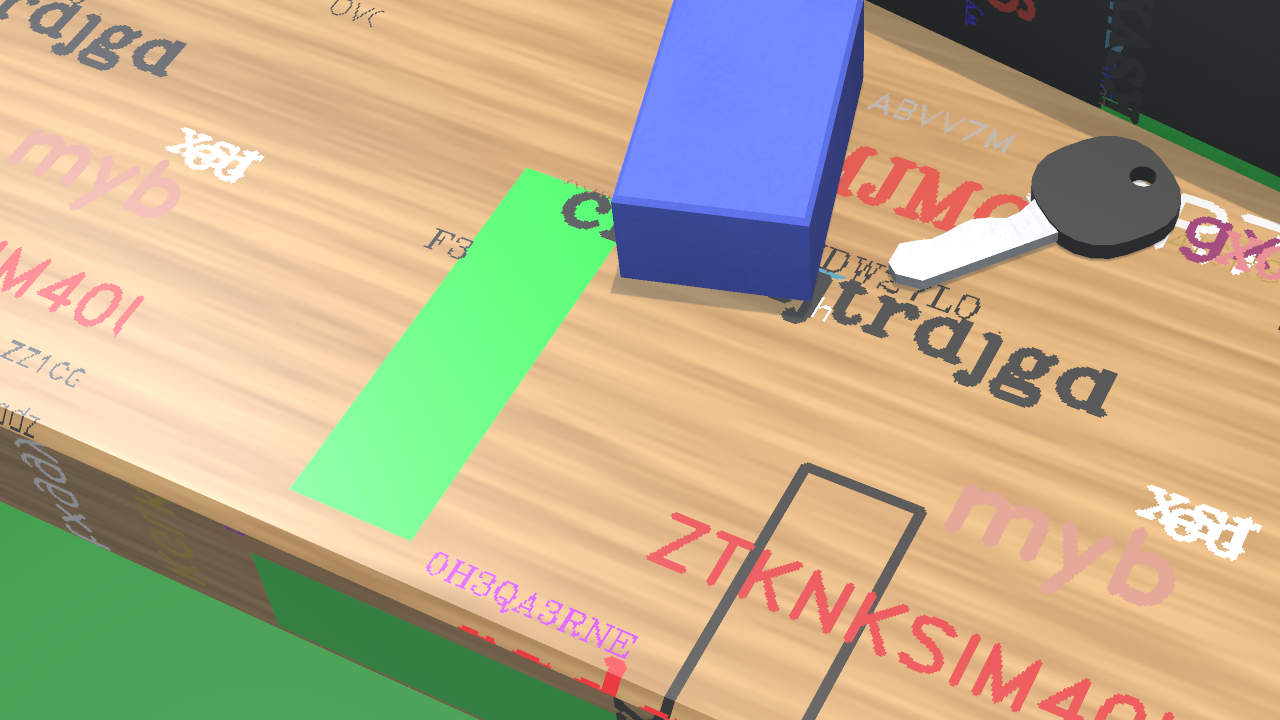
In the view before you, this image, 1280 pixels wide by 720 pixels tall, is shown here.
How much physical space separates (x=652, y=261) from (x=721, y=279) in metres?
0.010

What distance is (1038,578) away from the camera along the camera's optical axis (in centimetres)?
30.1

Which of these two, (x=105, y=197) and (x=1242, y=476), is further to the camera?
(x=105, y=197)

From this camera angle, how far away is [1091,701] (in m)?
0.289

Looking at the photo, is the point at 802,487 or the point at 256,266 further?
the point at 256,266

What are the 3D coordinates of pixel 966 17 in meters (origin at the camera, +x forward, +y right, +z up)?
(0.356, 0.051, 0.054)

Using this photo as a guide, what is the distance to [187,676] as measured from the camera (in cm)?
112.3

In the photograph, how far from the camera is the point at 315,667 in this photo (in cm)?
112.1

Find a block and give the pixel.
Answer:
(741, 145)

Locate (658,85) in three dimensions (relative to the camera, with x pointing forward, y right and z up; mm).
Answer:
(336, 3, 41)

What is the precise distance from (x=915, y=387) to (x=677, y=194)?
43 mm

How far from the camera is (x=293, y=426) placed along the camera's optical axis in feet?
1.069

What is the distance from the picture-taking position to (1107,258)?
13.11 inches

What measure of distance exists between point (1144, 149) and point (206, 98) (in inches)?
5.85

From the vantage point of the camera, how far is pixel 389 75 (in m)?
0.368

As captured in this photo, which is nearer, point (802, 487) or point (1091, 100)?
point (802, 487)

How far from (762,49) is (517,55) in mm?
48

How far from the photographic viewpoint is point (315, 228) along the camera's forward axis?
349mm
